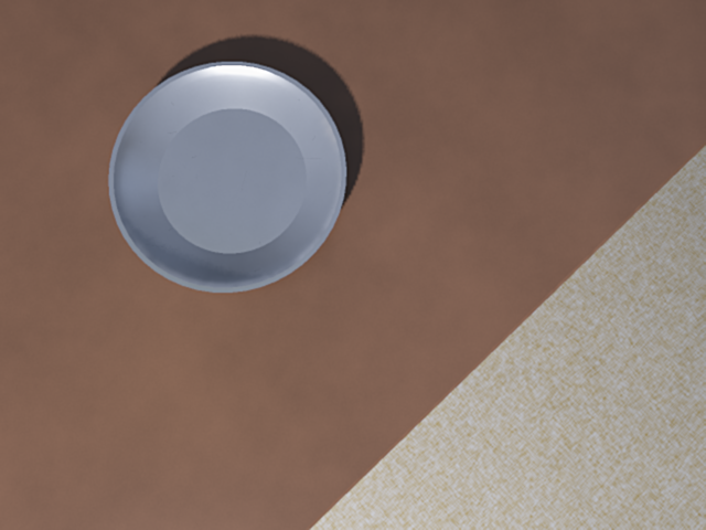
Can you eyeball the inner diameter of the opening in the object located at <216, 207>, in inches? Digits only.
4.9

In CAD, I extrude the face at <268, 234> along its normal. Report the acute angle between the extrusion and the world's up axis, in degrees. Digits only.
1

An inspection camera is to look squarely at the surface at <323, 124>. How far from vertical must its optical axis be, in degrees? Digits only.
33

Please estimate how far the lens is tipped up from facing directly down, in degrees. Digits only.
7

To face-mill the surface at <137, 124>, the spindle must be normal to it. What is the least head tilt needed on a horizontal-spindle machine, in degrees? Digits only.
55

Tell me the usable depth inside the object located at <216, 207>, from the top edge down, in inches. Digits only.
0.4

